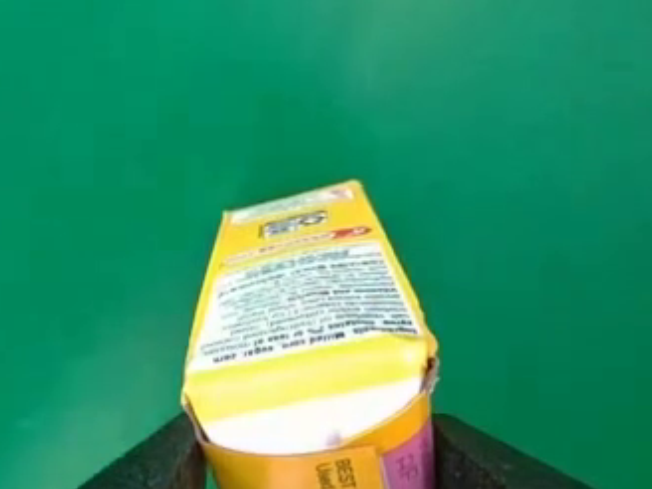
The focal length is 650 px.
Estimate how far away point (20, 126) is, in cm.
22.2
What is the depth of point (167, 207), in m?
0.23
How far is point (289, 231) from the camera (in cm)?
15.0
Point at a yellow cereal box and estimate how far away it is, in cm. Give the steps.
Pixel: (313, 360)
Endpoints: (209, 459), (428, 427)
Size in pixels = sqrt((428 - 209)^2 + (459 - 427)^2) = 221 px
True size ≈ 3.1 cm
Depth = focal length * true size / size in pixels = 650 * 3.1 / 221 = 9.1 cm
